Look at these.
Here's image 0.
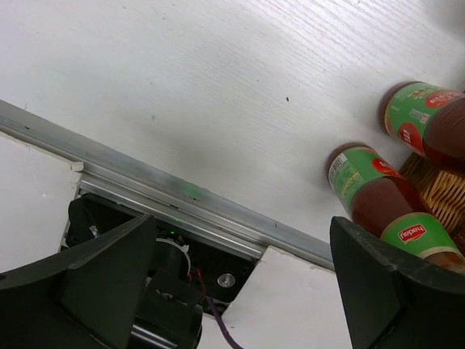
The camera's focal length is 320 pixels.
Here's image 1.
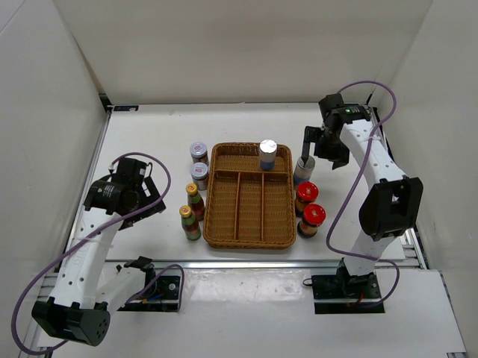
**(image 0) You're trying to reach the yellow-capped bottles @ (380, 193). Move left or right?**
right

